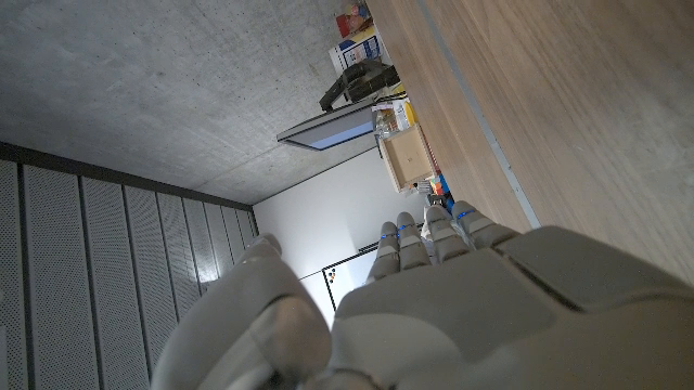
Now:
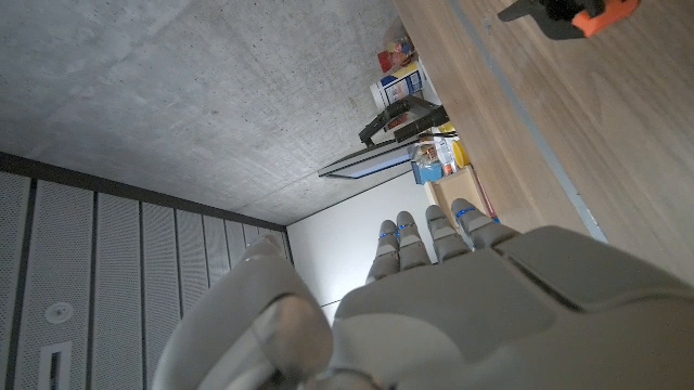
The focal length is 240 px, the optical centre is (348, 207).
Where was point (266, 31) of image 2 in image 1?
out of view
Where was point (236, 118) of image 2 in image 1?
[187, 82]
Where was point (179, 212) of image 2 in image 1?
[129, 189]
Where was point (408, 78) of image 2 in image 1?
[365, 43]
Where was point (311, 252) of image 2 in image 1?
[279, 231]
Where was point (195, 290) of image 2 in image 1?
[153, 270]
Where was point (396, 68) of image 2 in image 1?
[354, 33]
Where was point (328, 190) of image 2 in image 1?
[293, 166]
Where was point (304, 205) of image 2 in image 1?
[269, 182]
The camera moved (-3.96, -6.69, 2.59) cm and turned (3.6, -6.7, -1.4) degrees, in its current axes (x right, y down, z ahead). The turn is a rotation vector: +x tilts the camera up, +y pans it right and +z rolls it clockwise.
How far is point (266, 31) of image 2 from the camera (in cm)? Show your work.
Same point in image 1: out of view, so can't triangulate
Depth ≈ 86.4 cm
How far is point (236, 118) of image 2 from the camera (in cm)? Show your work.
Same point in image 1: (187, 82)
Lens distortion: small, but non-square pixels can throw off triangulation
Depth ≈ 117.6 cm
